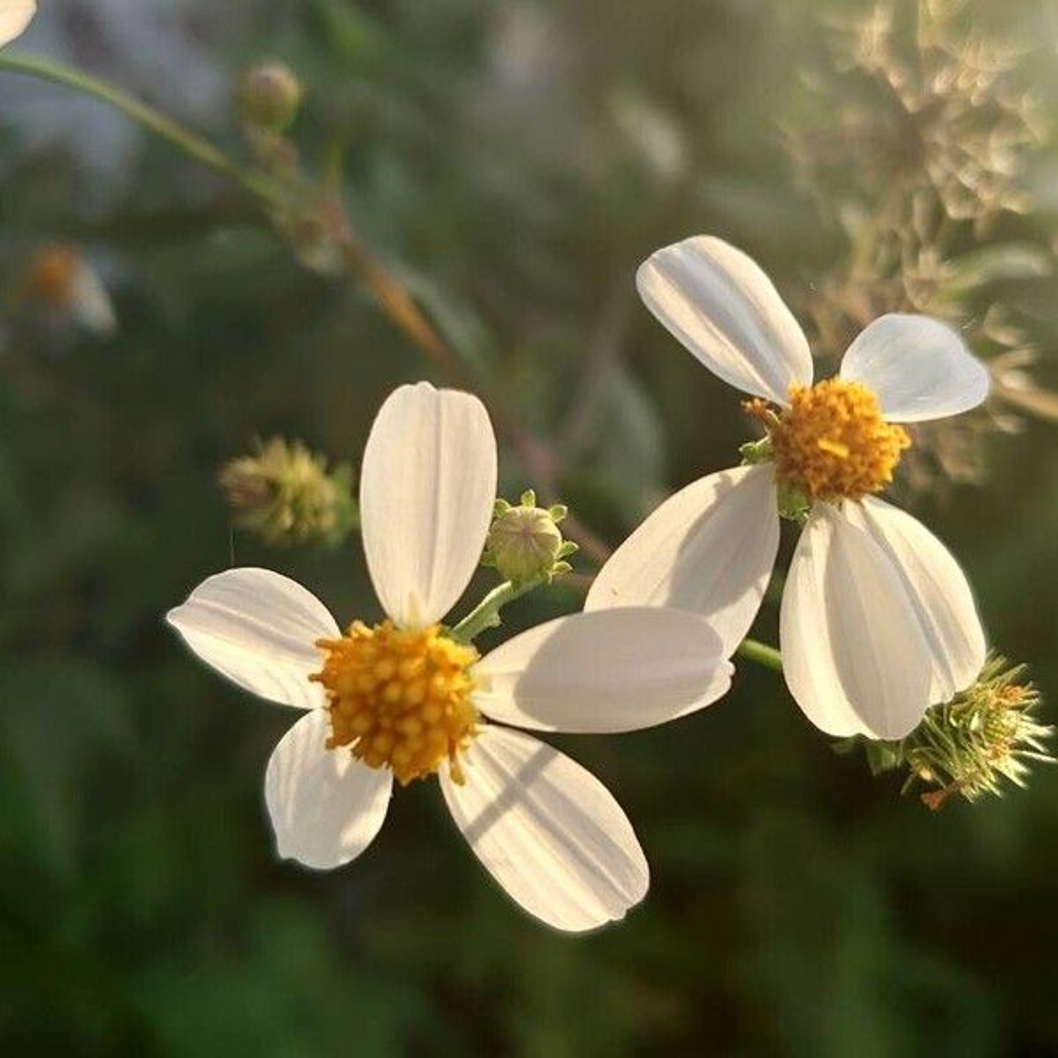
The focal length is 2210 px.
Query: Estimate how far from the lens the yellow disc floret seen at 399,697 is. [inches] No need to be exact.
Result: Approx. 5 inches
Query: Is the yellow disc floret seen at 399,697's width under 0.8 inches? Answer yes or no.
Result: Yes
